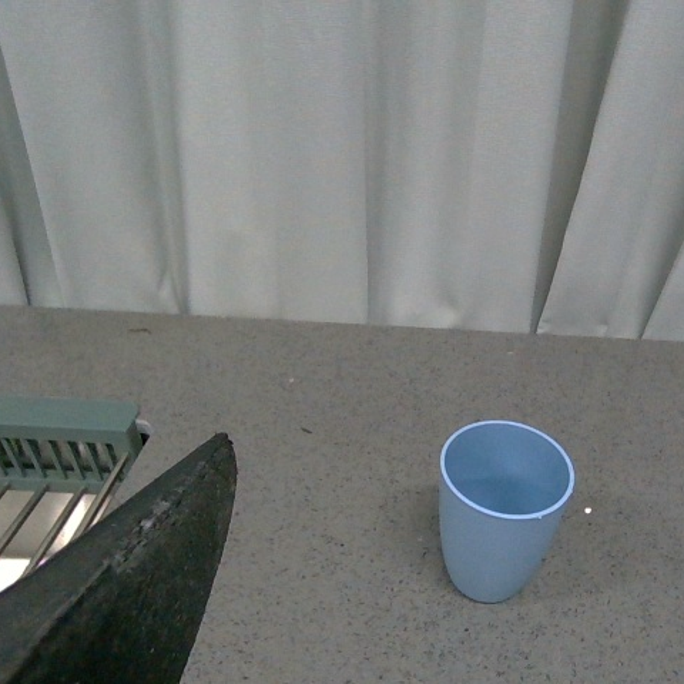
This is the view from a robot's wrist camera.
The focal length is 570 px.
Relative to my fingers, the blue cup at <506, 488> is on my right.
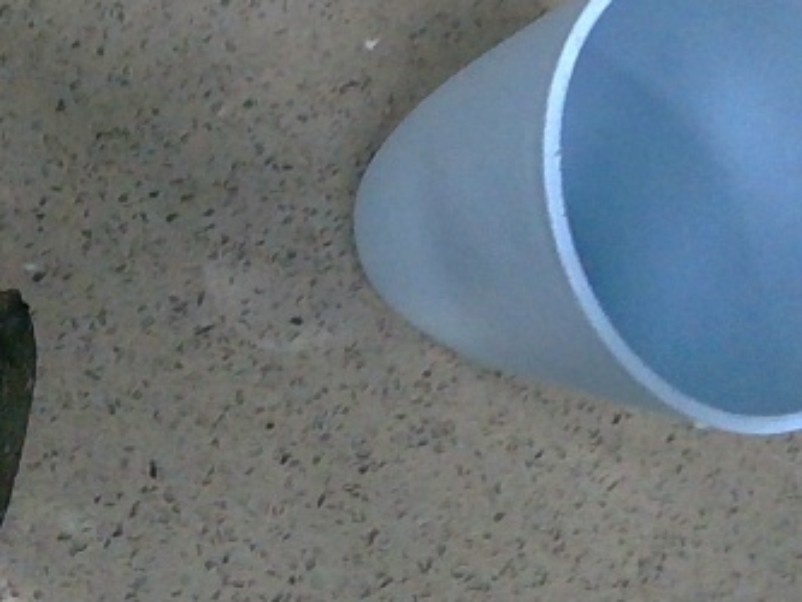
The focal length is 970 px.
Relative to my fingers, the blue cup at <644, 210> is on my right.
